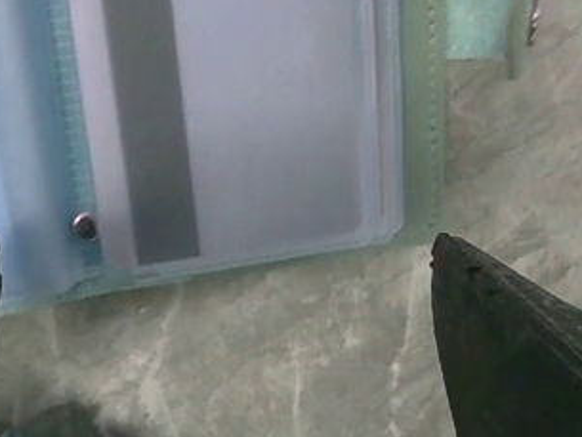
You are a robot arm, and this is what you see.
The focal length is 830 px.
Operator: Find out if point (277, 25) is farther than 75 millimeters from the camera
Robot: Yes.
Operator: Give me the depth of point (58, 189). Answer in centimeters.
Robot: Around 15.8 centimeters.
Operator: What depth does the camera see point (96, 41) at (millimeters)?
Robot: Around 151 millimeters.
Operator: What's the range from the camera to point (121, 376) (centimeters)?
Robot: Around 18.6 centimeters.
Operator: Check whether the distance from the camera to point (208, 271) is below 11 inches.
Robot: Yes.
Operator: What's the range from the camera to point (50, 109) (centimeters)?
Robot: Around 15.3 centimeters.
